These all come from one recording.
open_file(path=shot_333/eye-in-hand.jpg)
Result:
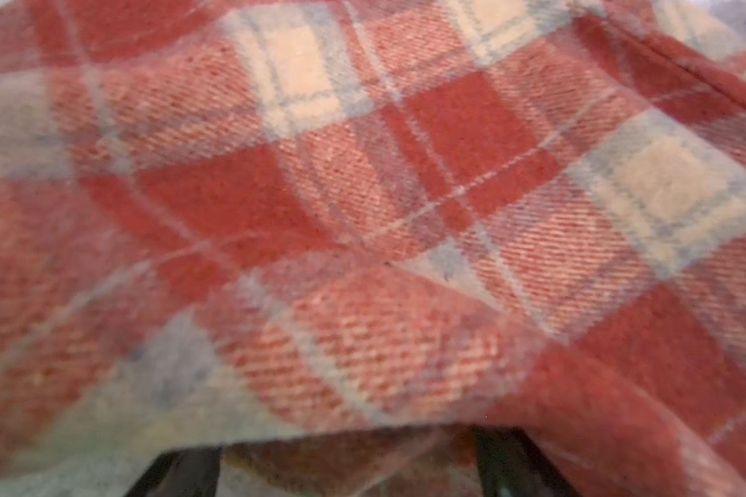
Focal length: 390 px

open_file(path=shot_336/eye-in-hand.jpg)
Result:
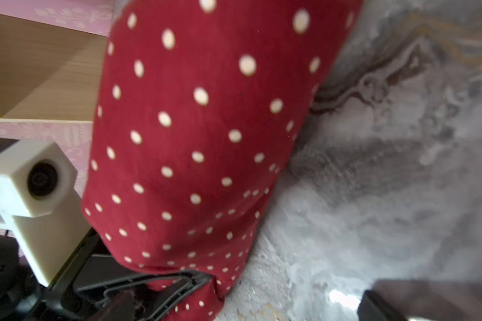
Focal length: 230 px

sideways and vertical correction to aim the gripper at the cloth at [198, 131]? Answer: Left by 0.5 inches and up by 2.7 inches
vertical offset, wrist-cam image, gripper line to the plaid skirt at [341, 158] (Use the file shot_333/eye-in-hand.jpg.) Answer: Up by 1.6 inches
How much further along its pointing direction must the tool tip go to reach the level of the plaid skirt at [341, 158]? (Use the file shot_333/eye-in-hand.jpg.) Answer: 2.2 inches
